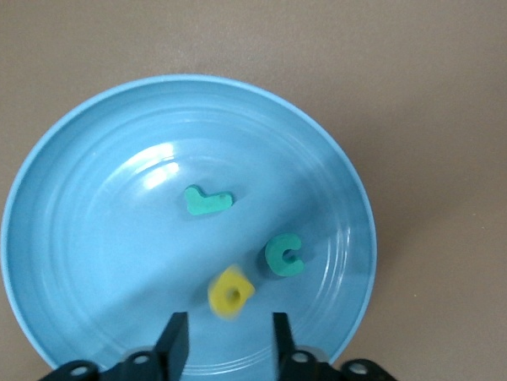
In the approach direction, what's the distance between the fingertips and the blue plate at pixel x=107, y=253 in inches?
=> 1.1 in
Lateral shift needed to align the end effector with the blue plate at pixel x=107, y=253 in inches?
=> 2.9 in to the left
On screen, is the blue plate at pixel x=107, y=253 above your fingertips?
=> yes
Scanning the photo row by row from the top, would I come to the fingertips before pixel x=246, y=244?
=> no
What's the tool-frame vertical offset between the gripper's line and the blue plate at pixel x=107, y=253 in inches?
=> 1.3 in up
